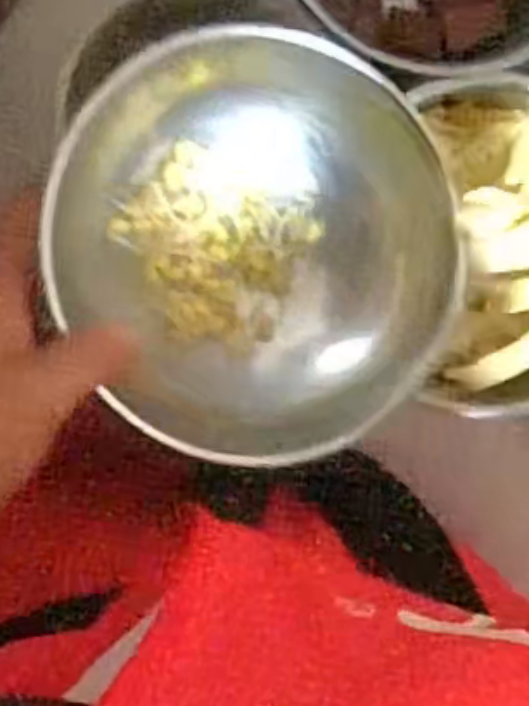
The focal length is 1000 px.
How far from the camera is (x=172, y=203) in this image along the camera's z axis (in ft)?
1.343

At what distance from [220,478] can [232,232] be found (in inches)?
4.29

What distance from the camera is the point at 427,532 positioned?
376 mm

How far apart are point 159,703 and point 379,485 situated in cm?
17.4

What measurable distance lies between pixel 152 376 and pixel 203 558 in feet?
0.387

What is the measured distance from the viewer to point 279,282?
42.8 cm

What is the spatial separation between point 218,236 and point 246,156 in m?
0.051

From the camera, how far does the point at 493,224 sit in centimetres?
27.3

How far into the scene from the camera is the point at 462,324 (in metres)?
0.384

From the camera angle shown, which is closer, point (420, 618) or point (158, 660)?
point (158, 660)

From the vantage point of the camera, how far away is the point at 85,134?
352 mm

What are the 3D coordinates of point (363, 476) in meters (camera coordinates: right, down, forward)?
(0.037, 0.045, 0.378)

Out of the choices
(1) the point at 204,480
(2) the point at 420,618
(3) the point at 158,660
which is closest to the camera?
(3) the point at 158,660

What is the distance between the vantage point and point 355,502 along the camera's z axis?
378 mm

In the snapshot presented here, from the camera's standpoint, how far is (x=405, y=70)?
444mm

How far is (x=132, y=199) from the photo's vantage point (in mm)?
405

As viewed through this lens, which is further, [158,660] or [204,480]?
[204,480]

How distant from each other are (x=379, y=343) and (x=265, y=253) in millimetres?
64

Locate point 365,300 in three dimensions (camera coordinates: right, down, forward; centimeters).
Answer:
(4.1, -2.2, 40.2)

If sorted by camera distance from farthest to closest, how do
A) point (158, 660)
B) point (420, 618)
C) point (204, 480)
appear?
point (204, 480), point (420, 618), point (158, 660)

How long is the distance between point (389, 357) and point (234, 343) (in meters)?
0.066

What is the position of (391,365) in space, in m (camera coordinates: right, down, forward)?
(0.050, 0.005, 0.401)
